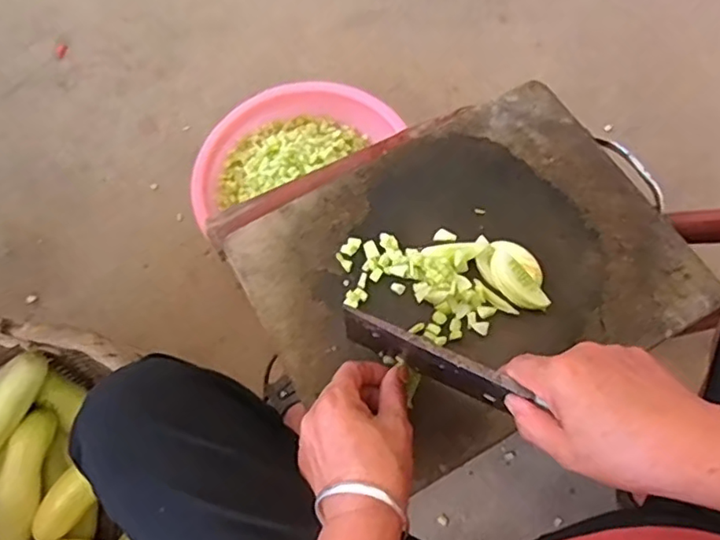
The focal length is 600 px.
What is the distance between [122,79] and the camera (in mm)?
1090

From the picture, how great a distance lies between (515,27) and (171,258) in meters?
0.721

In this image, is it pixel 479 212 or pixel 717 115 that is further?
pixel 717 115

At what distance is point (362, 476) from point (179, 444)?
0.127 meters

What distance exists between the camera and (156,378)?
16.99 inches

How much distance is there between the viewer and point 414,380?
1.593 ft

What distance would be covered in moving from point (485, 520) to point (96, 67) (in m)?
1.009

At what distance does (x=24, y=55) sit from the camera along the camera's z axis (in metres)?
1.132

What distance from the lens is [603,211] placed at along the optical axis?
0.539 m

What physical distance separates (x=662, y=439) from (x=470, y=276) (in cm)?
23.3

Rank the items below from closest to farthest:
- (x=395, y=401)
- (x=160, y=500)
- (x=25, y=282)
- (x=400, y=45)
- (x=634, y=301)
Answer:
1. (x=160, y=500)
2. (x=395, y=401)
3. (x=634, y=301)
4. (x=25, y=282)
5. (x=400, y=45)

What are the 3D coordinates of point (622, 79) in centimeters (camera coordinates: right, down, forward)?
(47.2, -34.2, 106.6)

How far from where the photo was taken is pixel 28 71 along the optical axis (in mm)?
1107

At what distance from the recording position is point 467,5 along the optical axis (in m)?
1.113

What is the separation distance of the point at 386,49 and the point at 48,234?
66.2 centimetres

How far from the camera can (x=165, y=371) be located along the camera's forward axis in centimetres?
44.2

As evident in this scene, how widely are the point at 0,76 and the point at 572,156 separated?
1.060 m

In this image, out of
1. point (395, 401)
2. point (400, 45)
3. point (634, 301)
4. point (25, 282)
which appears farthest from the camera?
point (400, 45)

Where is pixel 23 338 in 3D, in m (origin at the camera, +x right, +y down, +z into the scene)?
(-0.344, 0.070, 0.619)

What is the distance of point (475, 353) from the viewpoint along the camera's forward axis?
1.626 feet

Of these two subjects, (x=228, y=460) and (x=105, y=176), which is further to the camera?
(x=105, y=176)

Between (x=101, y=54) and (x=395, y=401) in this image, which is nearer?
(x=395, y=401)

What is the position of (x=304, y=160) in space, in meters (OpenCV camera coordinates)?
(-0.084, -0.167, 0.914)
